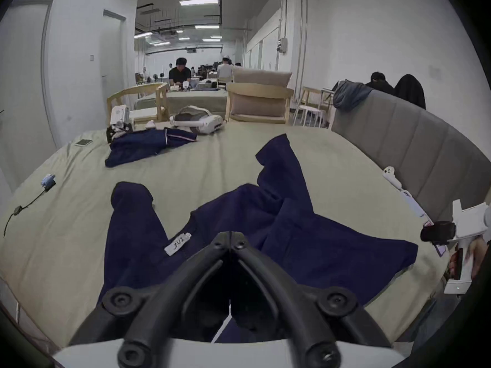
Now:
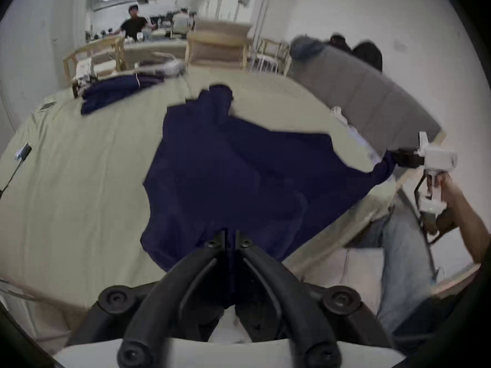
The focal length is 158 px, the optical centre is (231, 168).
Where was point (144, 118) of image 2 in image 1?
[163, 187]
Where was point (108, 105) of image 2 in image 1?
[133, 161]
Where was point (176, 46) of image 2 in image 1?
[219, 97]
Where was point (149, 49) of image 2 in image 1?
[192, 99]
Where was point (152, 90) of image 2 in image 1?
[180, 150]
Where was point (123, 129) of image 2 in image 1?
hidden
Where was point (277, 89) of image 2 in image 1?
[323, 149]
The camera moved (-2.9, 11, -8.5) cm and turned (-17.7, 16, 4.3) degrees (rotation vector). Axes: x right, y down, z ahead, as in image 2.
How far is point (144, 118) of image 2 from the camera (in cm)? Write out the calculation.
Same point in image 1: (163, 187)
Lens distortion: too large to triangulate
Depth by eye ≈ 43.5 cm
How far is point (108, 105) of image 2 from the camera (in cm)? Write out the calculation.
Same point in image 1: (133, 161)
Lens distortion: too large to triangulate
Depth by eye ≈ 46.0 cm
